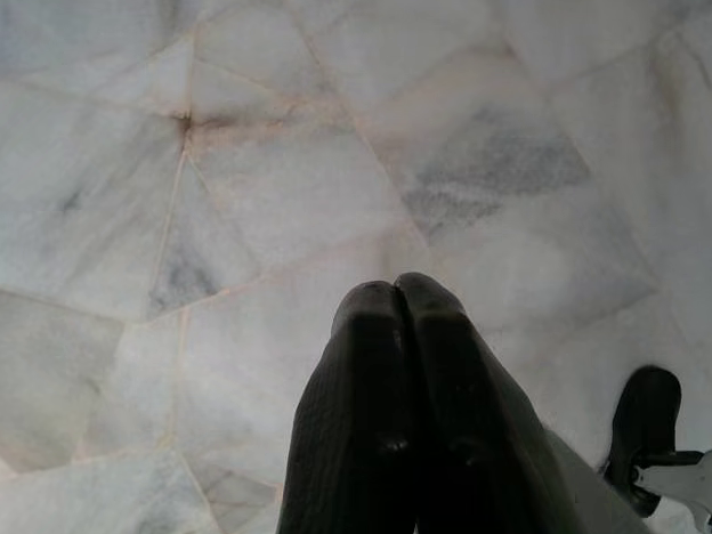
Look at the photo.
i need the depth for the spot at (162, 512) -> 0.675 metres.
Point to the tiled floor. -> (276, 164)
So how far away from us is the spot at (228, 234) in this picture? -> 0.690 metres.
